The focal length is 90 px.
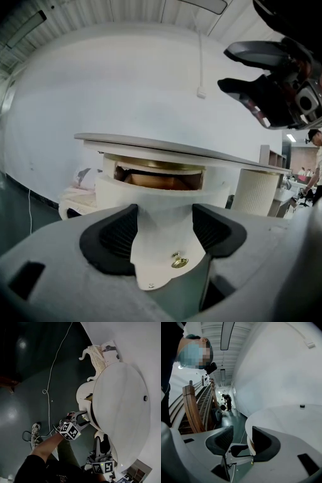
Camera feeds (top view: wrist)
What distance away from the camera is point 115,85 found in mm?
638

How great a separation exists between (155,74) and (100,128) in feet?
2.169

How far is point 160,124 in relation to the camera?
71.4 centimetres

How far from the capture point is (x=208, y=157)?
142mm

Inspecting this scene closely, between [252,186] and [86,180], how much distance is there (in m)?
1.068

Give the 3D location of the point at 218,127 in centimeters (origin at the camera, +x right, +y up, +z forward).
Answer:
(53.8, 31.8, 77.6)

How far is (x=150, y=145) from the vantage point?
4.42 inches

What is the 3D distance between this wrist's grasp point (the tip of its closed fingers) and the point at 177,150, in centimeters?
6.7

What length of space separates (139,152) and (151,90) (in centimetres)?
79.5

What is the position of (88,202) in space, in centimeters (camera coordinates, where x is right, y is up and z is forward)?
(-41.8, -23.6, 45.2)

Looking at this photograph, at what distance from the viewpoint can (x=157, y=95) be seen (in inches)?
27.11

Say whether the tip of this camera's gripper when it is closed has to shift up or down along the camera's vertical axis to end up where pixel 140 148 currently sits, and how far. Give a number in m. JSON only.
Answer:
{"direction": "up", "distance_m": 0.068}

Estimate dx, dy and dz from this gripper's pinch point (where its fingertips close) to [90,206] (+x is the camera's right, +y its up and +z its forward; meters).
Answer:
(-0.412, -0.199, 0.330)

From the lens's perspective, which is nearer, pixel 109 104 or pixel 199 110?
pixel 109 104

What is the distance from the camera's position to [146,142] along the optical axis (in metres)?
0.110

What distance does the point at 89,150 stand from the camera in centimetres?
66.6

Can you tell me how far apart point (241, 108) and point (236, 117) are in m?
0.174

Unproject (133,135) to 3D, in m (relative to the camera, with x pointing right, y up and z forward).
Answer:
(-0.208, 0.192, 0.695)

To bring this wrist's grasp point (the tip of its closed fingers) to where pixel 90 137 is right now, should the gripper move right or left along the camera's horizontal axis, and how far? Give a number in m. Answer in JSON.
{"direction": "left", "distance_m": 0.113}

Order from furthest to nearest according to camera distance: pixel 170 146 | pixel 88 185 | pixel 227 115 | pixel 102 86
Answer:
pixel 227 115, pixel 102 86, pixel 88 185, pixel 170 146

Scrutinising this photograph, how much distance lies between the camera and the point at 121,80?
63.7cm

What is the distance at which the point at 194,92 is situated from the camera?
72.0 cm

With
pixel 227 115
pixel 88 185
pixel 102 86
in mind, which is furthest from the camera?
pixel 227 115

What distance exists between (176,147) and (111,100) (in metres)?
0.829

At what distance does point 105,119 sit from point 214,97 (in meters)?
1.007

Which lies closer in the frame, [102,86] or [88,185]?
[88,185]

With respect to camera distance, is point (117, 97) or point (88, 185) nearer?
point (88, 185)
